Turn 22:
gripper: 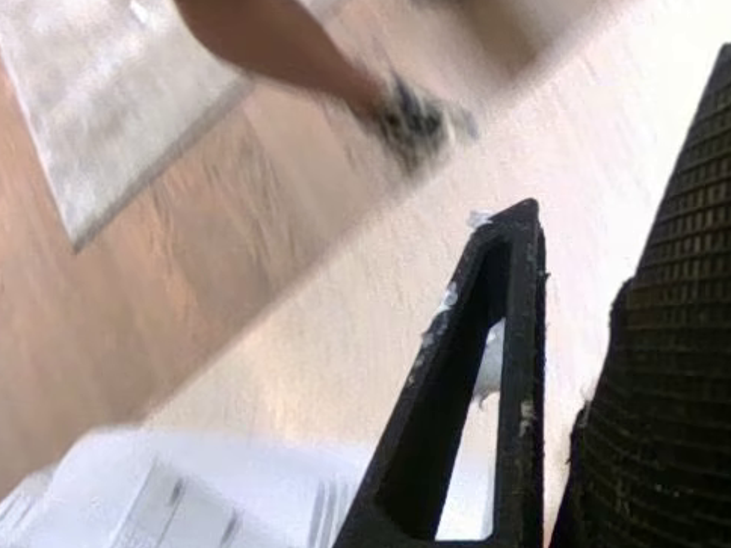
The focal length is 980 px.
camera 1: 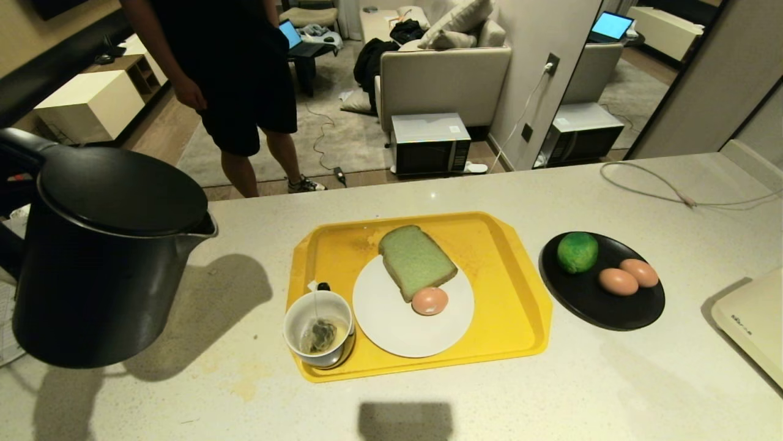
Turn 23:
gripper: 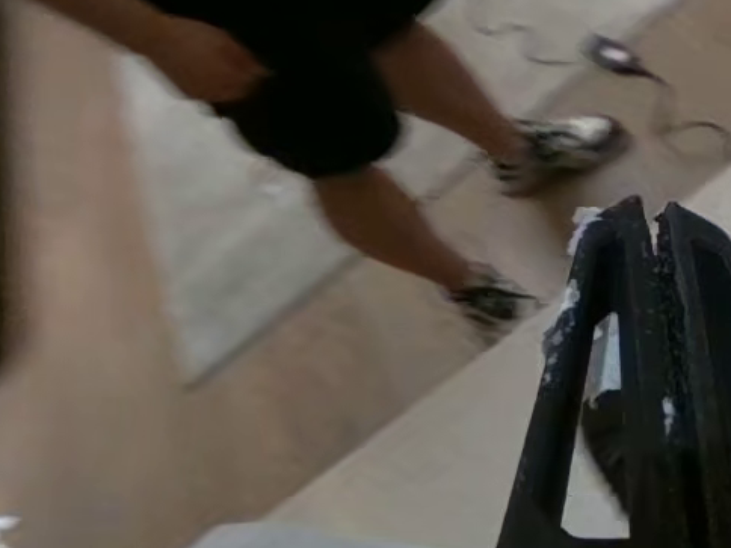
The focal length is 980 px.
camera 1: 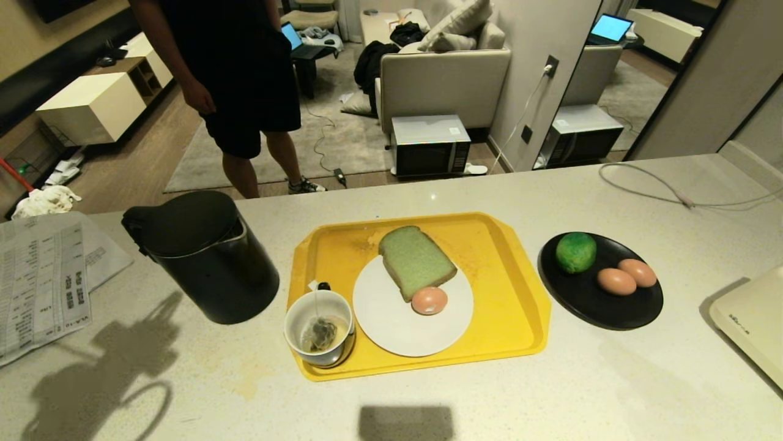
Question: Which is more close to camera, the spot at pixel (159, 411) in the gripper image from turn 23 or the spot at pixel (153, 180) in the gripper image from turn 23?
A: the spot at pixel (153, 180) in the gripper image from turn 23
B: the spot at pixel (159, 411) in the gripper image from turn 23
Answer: B

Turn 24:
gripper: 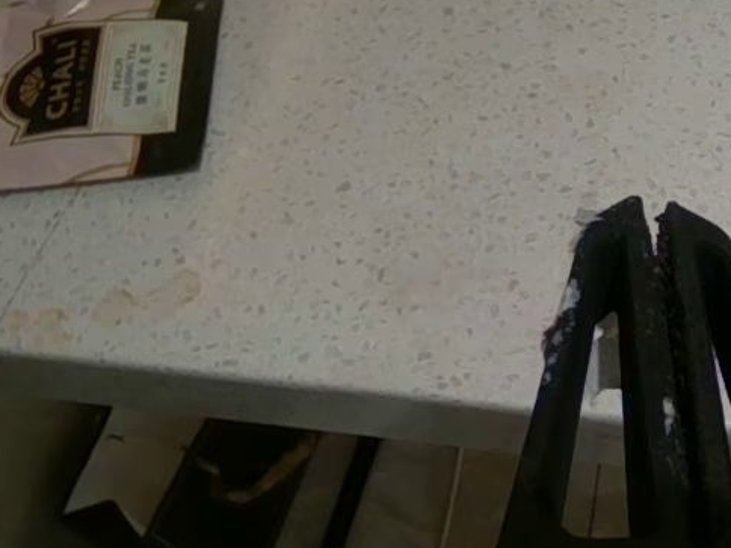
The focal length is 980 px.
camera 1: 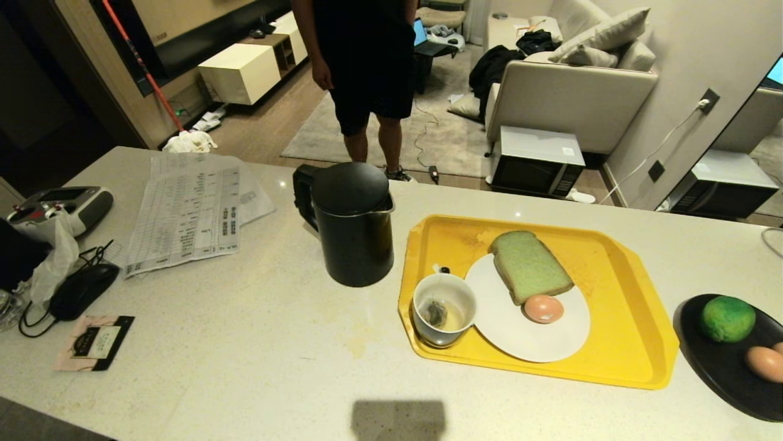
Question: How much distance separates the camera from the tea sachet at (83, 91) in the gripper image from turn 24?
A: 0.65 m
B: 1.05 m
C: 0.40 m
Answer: C

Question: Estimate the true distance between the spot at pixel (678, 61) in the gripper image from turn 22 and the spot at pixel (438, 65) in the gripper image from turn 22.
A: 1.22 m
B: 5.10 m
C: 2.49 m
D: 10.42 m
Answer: A

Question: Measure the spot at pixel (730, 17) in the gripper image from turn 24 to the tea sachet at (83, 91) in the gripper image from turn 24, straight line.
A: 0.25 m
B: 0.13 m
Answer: A

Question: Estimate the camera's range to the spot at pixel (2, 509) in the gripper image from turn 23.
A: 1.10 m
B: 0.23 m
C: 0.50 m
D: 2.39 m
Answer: D

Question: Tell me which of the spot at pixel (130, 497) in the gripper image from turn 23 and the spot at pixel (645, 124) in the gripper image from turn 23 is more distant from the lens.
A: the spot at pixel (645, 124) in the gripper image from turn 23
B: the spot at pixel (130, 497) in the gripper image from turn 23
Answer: B

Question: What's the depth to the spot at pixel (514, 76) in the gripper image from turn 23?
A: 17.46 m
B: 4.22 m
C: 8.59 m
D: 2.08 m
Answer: D

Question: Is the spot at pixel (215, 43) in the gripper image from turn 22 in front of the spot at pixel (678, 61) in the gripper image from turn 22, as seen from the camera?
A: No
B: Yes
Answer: A

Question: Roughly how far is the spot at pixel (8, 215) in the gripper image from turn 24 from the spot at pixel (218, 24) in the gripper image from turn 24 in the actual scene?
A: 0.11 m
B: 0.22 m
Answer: A

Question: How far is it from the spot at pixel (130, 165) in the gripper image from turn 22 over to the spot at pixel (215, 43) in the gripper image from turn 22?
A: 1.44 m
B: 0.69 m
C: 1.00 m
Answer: B

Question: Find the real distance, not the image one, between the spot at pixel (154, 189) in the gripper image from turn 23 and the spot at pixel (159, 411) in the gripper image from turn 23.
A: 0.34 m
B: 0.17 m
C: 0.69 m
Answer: C

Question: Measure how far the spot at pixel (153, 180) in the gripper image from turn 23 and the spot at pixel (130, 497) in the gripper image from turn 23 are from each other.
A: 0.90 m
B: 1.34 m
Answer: A

